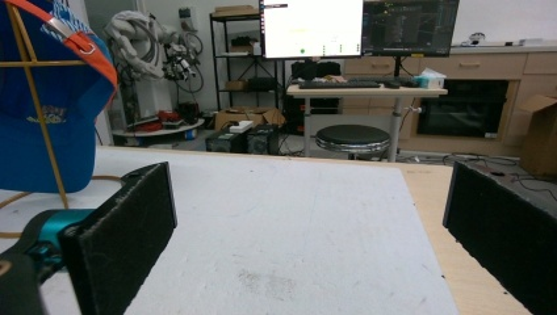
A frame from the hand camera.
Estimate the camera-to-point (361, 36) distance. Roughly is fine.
Point (361, 36) is at a depth of 6 ft.
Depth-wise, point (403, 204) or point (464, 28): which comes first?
In this photo, of point (403, 204) and point (464, 28), the one closer to the camera is point (403, 204).
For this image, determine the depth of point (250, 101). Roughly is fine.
Along the camera's viewing axis, point (250, 101) is 11 ft out.
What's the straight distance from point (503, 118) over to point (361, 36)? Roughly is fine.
In the real scene, point (503, 118) and point (361, 36) are separated by 5 ft, point to point.
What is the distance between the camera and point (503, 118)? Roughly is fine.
The distance between the lens and point (503, 118) is 7 ft.
